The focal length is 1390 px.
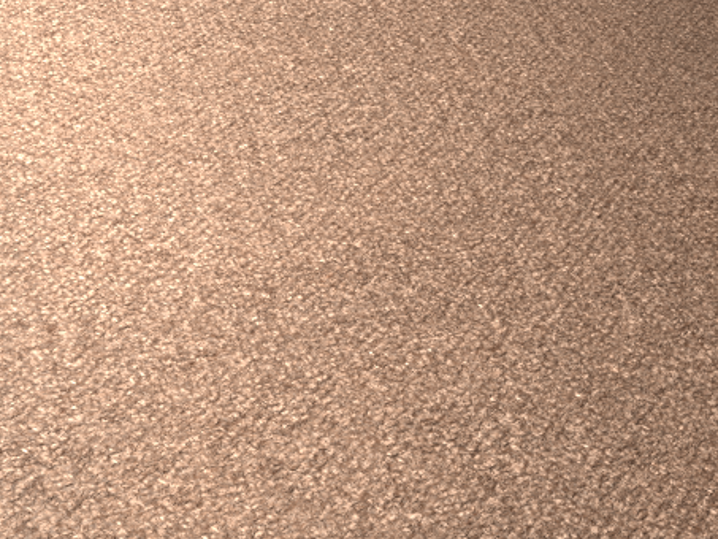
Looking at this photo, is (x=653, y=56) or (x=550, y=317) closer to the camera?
(x=550, y=317)

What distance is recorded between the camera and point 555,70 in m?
3.02

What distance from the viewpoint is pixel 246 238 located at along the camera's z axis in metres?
2.53

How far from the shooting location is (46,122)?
8.96 feet

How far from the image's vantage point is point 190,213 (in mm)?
2568

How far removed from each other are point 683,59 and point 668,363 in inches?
38.3

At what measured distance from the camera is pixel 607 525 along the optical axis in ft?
6.99

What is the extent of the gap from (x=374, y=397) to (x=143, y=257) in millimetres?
493

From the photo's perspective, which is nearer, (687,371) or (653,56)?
(687,371)

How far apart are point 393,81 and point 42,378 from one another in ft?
3.40

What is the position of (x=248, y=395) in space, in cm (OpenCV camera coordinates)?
(-17, 19, 226)

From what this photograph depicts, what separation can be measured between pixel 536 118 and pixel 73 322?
1056 mm

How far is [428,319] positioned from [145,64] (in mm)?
903

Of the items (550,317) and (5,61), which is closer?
(550,317)

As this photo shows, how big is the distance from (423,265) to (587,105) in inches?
25.4

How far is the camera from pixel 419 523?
2.11 meters

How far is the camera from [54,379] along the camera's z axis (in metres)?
2.26

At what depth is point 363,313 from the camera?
241cm

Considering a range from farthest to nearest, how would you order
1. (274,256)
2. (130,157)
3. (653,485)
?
(130,157), (274,256), (653,485)

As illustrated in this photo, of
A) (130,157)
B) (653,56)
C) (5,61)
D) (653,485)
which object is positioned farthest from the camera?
(653,56)

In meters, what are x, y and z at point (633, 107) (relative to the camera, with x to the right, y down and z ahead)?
(0.58, -0.34, 2.94)

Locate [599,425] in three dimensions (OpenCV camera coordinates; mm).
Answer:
(381, 241, 2270)

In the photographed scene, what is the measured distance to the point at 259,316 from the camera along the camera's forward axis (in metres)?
2.39
